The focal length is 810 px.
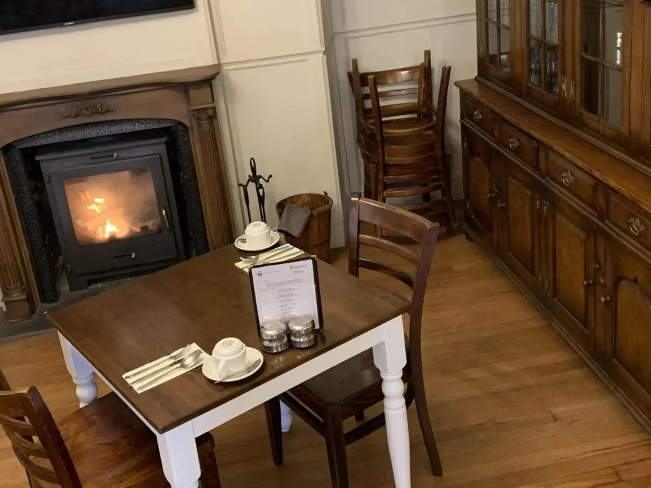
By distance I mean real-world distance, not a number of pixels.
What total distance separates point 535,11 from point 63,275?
8.93 feet

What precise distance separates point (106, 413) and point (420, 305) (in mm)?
975

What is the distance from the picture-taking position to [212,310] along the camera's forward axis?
2352mm

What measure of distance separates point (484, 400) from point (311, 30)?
1.94 meters

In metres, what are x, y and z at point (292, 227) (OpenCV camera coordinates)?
(-0.16, -0.08, 3.88)

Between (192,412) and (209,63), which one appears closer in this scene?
(192,412)

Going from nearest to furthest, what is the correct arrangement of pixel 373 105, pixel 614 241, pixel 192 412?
pixel 192 412 < pixel 614 241 < pixel 373 105

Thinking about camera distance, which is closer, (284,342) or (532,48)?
(284,342)

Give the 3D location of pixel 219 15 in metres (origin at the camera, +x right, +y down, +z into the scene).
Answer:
(-0.50, -1.09, 3.84)

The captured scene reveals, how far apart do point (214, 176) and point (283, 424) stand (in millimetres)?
1419

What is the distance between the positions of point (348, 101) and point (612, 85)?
1.90 meters

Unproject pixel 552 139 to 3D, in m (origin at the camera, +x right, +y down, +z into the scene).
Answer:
(0.87, -0.40, 3.10)

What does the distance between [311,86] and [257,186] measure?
0.57 meters

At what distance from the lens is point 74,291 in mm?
4169

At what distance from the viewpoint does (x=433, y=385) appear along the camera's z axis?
320 cm

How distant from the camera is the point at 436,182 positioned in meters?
4.34

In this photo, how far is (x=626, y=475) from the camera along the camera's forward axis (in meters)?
2.62

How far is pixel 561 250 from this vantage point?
3.18m

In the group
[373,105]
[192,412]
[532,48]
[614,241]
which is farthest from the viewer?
[373,105]

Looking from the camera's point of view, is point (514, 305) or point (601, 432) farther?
point (514, 305)

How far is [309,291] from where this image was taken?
210cm

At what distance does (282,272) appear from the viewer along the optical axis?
205cm

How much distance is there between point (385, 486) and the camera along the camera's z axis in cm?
271
